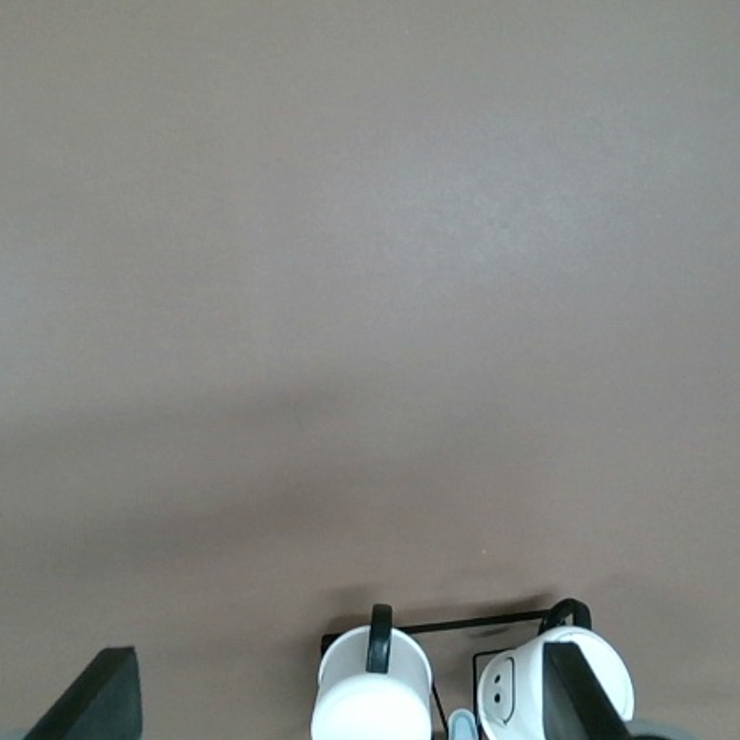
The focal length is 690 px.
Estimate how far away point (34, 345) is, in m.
0.590
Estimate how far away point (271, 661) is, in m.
0.643
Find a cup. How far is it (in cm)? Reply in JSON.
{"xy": [373, 694], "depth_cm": 48.4}
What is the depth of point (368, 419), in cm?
60.3
